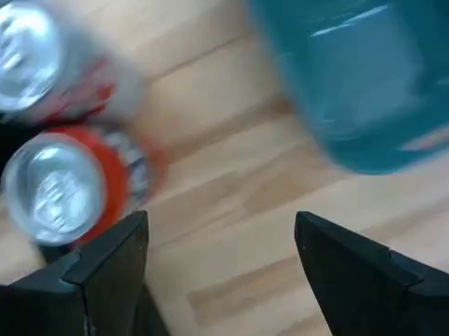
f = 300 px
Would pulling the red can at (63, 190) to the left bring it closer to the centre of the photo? No
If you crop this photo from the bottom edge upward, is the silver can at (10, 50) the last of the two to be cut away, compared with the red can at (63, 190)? Yes
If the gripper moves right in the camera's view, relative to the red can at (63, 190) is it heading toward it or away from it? Away from it
